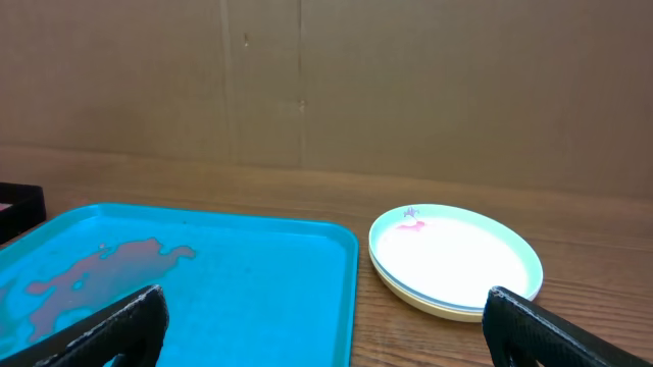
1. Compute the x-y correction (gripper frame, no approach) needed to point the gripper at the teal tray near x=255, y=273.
Move 7.8 cm to the left and 17.6 cm down.
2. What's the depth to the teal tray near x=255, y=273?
37.1 cm from the camera.
